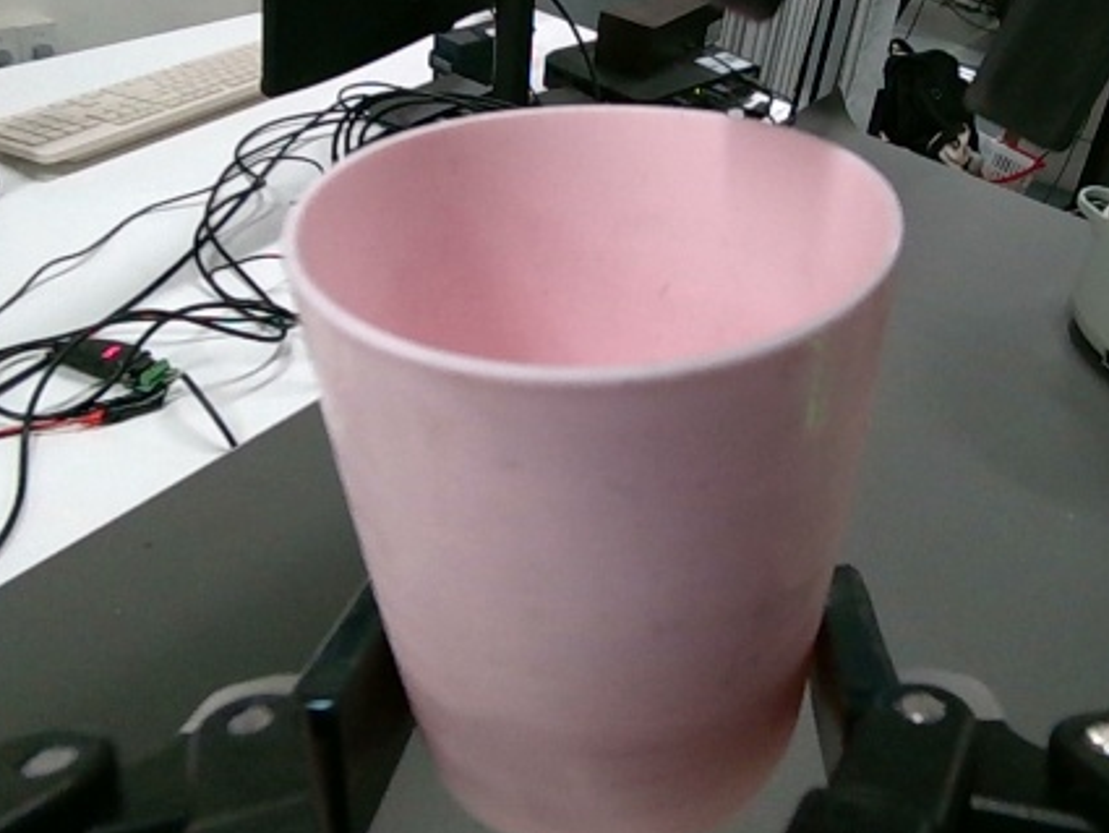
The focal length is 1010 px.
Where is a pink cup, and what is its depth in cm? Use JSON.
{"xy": [596, 319], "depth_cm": 15.9}
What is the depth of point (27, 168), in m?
0.976
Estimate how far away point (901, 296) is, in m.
1.026
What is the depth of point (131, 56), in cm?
122.0
